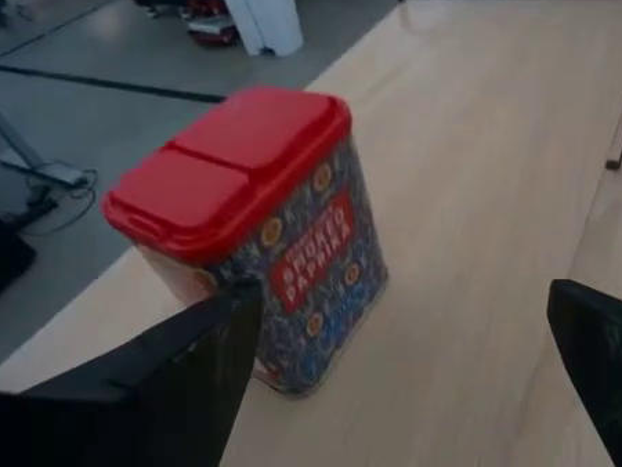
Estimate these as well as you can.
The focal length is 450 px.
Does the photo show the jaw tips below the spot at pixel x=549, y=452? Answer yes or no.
no
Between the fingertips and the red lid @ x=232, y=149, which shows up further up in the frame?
the red lid @ x=232, y=149
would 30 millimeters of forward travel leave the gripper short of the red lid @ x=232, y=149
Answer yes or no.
no
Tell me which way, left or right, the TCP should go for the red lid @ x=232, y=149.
left
